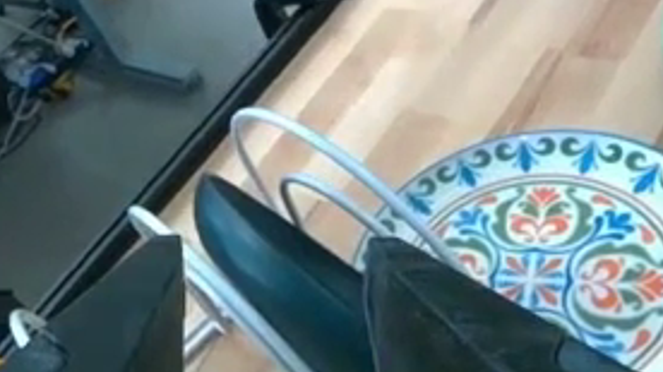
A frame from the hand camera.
The distance between the camera and the point at (359, 193) comes out to fifty-six centimetres.
The point at (371, 15) is at a depth of seventy centimetres.
A straight line from the point at (359, 193) to the point at (154, 70) would be one hundred ninety-one centimetres long.
The real-world distance between the point at (61, 231) and the point at (371, 15) is approximately one hundred sixty centimetres.
The range from the camera to the point at (508, 1) is sixty-four centimetres.
The distance between the lens and the point at (61, 231) is two hundred six centimetres.
distance from the point at (311, 99) to the point at (508, 1) is roughly seventeen centimetres
From the lens, the point at (154, 70) is about two hundred thirty-four centimetres away.
